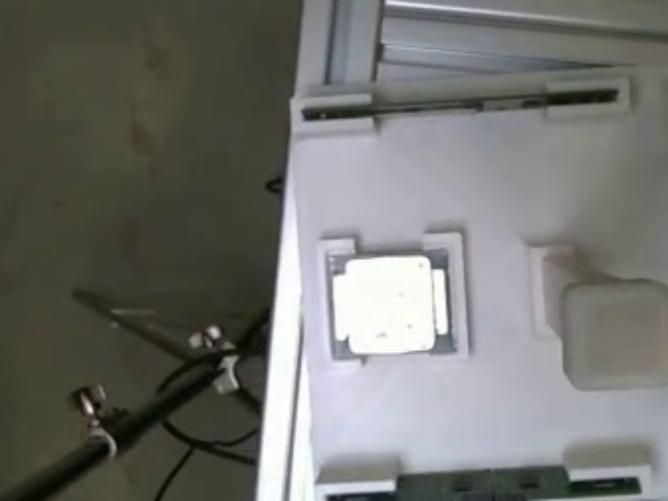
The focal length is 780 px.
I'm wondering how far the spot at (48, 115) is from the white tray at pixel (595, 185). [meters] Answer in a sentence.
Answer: Taking depth into account, the white tray at pixel (595, 185) and the spot at (48, 115) are 1.139 meters apart.
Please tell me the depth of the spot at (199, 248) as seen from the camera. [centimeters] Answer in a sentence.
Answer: In this image, the depth of the spot at (199, 248) is roughly 125.9 centimeters.
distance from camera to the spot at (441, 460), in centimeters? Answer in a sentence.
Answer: The distance from the camera to the spot at (441, 460) is 35.5 centimeters.
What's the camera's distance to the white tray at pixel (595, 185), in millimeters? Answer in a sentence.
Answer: Along the camera's viewing axis, the white tray at pixel (595, 185) is 338 millimeters out.
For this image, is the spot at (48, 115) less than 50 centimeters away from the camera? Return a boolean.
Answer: False
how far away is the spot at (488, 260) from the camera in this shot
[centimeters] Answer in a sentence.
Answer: Along the camera's viewing axis, the spot at (488, 260) is 34.7 centimeters out.
